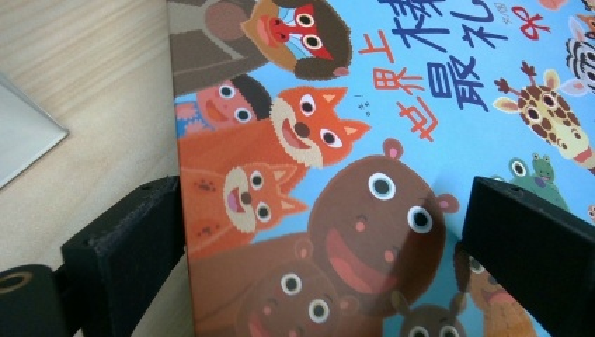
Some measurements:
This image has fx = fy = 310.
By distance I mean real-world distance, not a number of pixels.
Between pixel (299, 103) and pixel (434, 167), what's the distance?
approx. 49 mm
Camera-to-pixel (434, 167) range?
approx. 101 mm
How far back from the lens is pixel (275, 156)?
approx. 90 mm
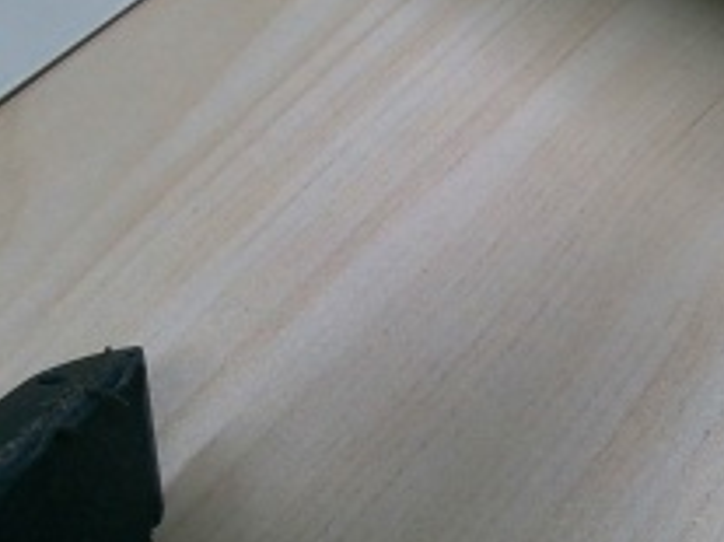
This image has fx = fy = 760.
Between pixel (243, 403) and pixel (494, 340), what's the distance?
approx. 36 mm
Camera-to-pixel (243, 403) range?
approx. 105 mm
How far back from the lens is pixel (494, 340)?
approx. 105 mm
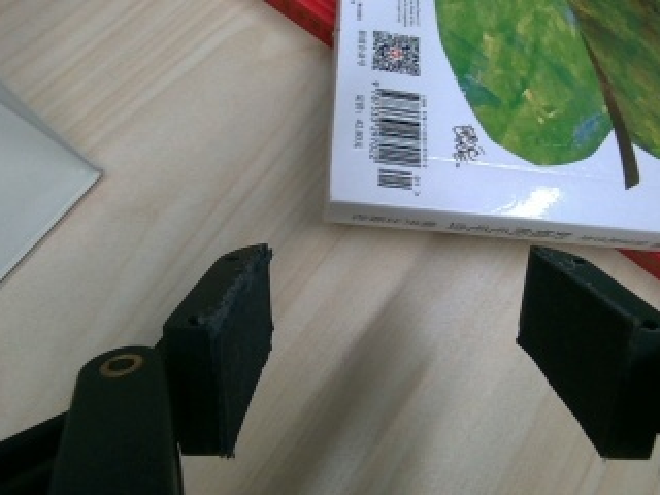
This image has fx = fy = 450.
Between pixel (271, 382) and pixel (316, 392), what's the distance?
approx. 14 mm
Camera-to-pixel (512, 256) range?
approx. 148 mm
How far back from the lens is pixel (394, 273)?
approx. 142 mm
